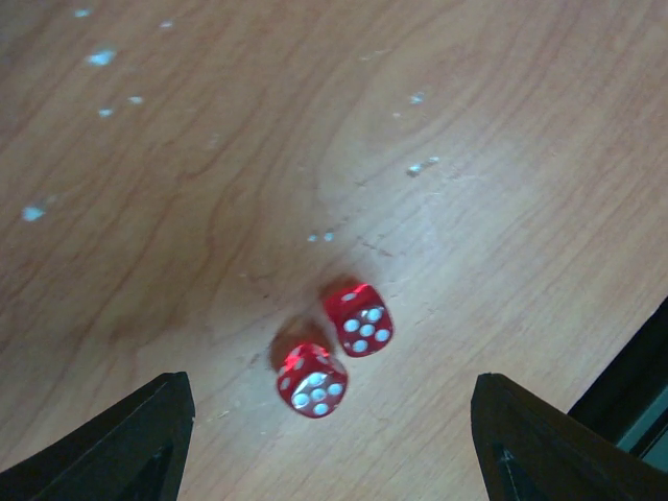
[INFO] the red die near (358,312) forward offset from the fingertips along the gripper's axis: 1 in
